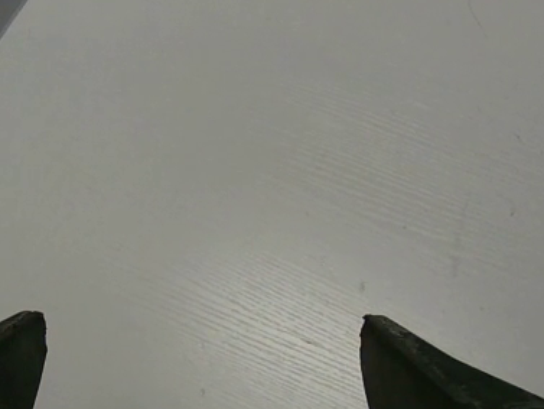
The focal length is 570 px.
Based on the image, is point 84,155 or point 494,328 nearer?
point 494,328

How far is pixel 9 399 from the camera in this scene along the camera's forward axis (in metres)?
0.118

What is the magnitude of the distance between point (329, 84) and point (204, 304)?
0.190m

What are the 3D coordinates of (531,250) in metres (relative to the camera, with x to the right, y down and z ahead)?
(0.176, 0.032, 0.399)

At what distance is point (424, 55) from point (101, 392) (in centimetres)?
33.9

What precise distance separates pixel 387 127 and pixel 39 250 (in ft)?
0.857

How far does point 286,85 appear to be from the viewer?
435 mm

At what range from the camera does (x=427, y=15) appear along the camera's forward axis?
0.470 metres

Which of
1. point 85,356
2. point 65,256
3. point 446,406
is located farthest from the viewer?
point 65,256

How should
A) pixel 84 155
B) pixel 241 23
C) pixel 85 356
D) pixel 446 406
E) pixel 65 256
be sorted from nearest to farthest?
1. pixel 446 406
2. pixel 85 356
3. pixel 65 256
4. pixel 84 155
5. pixel 241 23

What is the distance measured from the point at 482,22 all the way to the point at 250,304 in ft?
0.952

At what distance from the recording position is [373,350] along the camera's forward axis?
137 mm

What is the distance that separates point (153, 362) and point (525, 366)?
0.781 ft

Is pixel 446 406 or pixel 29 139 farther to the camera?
pixel 29 139

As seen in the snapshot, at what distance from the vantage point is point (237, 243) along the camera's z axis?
0.383 metres

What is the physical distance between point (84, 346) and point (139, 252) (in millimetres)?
71

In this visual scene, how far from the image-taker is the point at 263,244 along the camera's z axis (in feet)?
1.261

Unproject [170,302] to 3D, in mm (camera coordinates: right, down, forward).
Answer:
(-66, 64, 364)

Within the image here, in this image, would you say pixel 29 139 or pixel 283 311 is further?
pixel 29 139

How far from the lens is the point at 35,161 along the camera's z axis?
39.5 cm

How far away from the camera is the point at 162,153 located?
0.405 metres

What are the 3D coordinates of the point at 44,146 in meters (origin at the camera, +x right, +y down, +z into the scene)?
(-0.164, -0.042, 0.400)

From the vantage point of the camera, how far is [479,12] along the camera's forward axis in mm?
475
